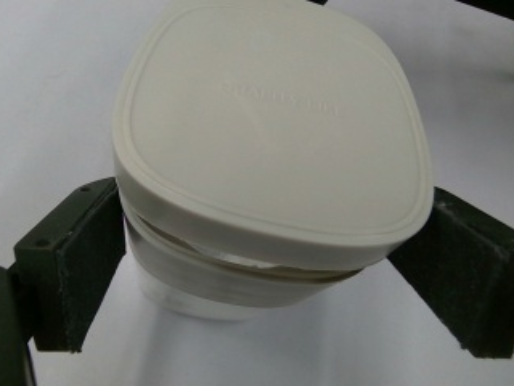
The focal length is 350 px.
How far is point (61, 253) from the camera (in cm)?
6.7
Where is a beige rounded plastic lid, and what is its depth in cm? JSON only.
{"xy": [273, 168], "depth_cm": 7.1}
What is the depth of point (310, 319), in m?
0.182
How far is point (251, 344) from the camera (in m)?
0.172
